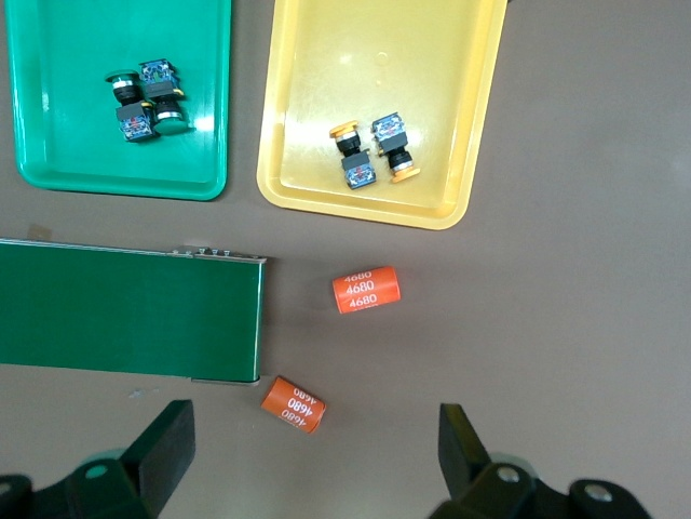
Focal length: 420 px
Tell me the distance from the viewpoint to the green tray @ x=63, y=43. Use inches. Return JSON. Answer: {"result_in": 19.9}
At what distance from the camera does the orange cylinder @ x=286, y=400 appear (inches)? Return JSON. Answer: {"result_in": 22.0}
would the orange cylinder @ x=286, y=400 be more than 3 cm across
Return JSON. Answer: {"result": true}
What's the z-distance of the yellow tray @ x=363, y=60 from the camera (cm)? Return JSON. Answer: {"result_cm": 51.5}
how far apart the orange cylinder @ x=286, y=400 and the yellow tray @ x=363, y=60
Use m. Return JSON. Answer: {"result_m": 0.449}
